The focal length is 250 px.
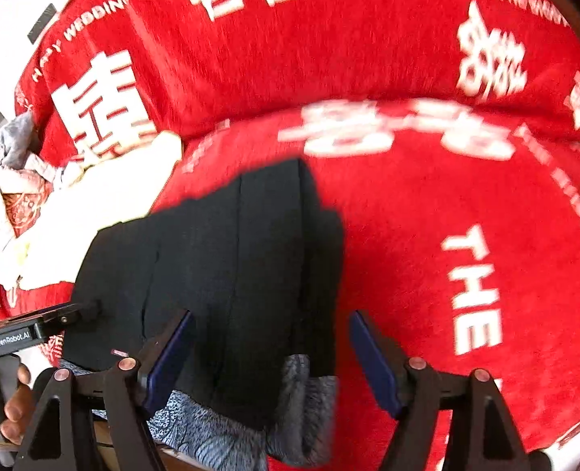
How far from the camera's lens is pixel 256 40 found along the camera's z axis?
31.2 centimetres

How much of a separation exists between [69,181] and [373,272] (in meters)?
0.764

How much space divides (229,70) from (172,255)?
358 millimetres

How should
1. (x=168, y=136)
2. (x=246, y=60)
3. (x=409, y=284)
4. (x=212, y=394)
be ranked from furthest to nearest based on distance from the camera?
1. (x=168, y=136)
2. (x=246, y=60)
3. (x=409, y=284)
4. (x=212, y=394)

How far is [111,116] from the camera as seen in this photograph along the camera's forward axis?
17.06 inches

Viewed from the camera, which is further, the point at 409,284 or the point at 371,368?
the point at 409,284

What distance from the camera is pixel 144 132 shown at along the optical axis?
18.73 inches

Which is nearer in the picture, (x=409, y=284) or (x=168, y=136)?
(x=409, y=284)

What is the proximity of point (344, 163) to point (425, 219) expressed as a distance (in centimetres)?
11.8

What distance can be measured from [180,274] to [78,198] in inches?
20.99

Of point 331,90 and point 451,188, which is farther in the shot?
point 331,90

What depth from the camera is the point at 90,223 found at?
0.359 meters

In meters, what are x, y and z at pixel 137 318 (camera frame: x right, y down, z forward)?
(-0.114, 0.062, 0.153)

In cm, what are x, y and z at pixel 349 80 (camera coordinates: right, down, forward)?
(10.4, -26.0, 34.9)

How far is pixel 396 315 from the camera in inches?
6.42

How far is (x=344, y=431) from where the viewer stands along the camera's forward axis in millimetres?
123

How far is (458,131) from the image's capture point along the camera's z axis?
282mm

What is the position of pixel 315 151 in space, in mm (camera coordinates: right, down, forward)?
(34, -107, 306)

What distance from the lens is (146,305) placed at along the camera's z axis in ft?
0.513

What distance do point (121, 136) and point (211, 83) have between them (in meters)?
0.290

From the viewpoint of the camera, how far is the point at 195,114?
437 mm

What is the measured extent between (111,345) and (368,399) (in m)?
0.198

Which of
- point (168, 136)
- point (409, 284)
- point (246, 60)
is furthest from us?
point (168, 136)
